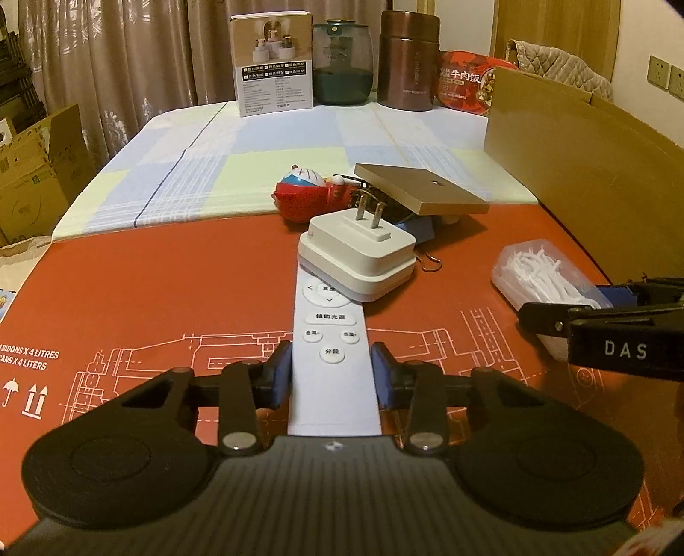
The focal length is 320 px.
Operator: How far into the scene is pixel <552, 324>, counting from the camera?
Robot: 14.1 cm
Operator: Which is the more distant of pixel <276, 240> and pixel <535, 64>?
Robot: Pixel <535, 64>
Operator: Could you check if pixel <202, 128> is closer to the camera than 70 cm? (Y/N)
Robot: Y
Operator: Is pixel <327, 246> in front of pixel <299, 101>, as seen from the camera? (Y/N)
Robot: Y
Operator: Distance from pixel <202, 128> to pixel <216, 295>?
Robot: 38.5 cm
Operator: What depth would a depth sensor at the camera report for pixel <216, 295>?
Robot: 20.6 cm
